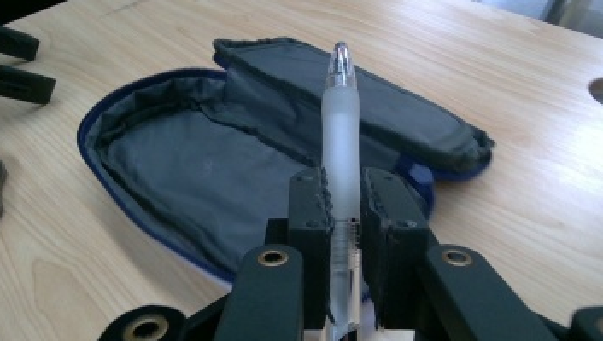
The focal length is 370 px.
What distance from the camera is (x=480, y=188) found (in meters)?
0.242

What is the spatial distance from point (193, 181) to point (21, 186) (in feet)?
0.428

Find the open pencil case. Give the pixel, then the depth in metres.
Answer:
(209, 162), 0.253 metres

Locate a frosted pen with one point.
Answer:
[340, 135]

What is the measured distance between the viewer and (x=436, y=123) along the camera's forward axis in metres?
0.241

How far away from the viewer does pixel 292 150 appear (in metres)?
0.254

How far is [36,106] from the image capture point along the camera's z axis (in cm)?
32.2

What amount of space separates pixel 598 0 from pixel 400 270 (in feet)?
6.355

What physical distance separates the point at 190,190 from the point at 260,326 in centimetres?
19.0

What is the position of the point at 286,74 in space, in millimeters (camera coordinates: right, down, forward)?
(-10, -67, 258)

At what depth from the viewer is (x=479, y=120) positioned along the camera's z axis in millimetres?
284

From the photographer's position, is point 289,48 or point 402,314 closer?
point 402,314

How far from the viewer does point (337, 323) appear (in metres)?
0.089

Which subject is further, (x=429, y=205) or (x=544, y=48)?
(x=544, y=48)

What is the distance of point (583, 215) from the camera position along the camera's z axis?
0.734 ft

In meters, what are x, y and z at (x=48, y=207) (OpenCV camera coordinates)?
(-0.169, 0.025, 0.250)

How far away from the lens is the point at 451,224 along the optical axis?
0.738ft

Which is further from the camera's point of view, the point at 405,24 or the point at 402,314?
the point at 405,24

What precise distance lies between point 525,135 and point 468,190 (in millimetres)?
75
